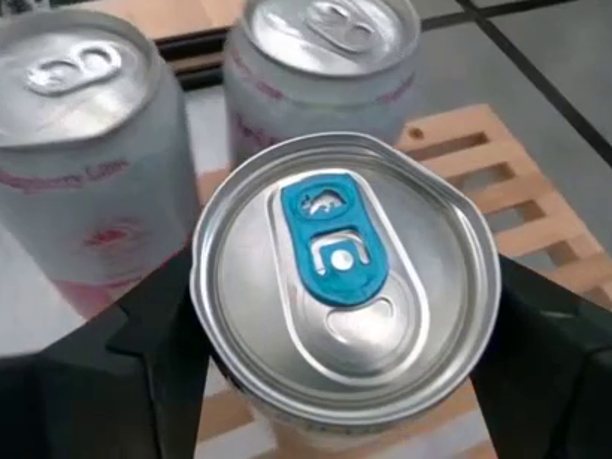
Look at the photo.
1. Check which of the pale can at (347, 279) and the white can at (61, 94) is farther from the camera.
The white can
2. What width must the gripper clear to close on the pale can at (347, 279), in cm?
5.2 cm
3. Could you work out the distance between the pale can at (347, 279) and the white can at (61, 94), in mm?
88 mm
